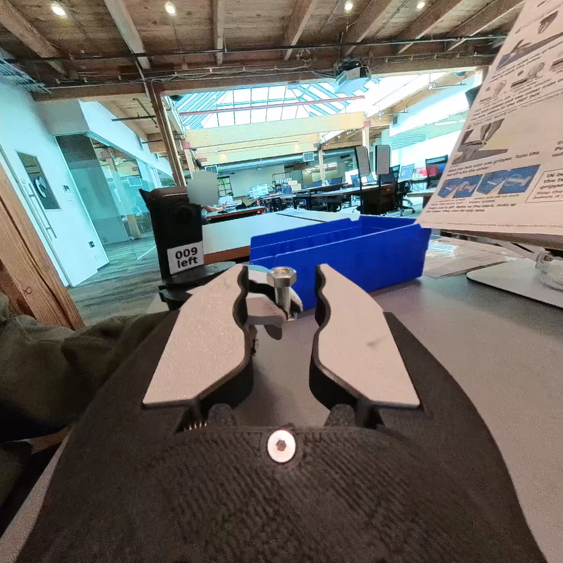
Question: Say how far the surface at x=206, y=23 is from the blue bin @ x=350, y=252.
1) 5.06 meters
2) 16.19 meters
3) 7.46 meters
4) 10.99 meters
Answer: 1

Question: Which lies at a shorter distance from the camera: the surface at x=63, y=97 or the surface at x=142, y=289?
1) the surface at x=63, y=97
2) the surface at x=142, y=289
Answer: 2

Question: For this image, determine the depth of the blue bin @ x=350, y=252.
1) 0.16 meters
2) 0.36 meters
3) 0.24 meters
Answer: 2

